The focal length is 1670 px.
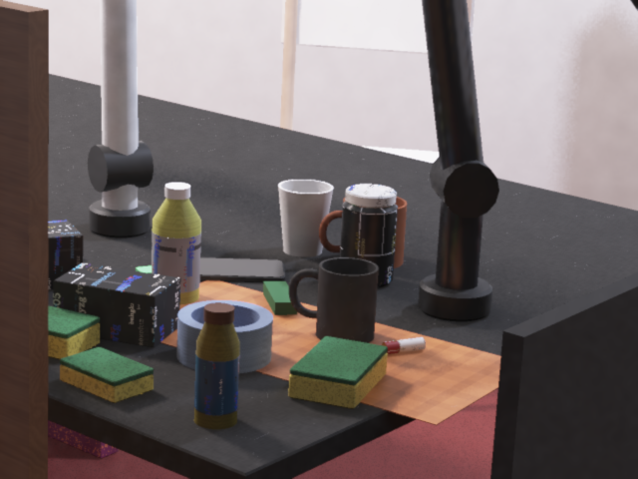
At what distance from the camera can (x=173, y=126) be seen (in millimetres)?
2918

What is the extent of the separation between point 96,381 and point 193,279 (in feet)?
1.043

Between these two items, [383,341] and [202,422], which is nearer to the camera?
[202,422]

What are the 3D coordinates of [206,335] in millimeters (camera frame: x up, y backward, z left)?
(-94, -1642, 110)

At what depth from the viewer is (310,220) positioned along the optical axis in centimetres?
220.4

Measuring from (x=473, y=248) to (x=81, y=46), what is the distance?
3170 mm

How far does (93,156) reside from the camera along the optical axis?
226.6cm

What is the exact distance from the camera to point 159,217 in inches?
78.59

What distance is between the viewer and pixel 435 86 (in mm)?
1948

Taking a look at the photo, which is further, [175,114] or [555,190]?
[555,190]

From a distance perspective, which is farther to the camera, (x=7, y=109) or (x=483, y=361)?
(x=483, y=361)

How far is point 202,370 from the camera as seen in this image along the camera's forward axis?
1649mm

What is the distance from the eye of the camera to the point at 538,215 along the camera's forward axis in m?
2.481

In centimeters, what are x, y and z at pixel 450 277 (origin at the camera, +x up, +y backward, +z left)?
(-4.6, -200.9, -15.7)

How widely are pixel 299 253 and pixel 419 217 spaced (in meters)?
0.281

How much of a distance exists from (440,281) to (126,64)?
0.533 metres

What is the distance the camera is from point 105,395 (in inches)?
67.64
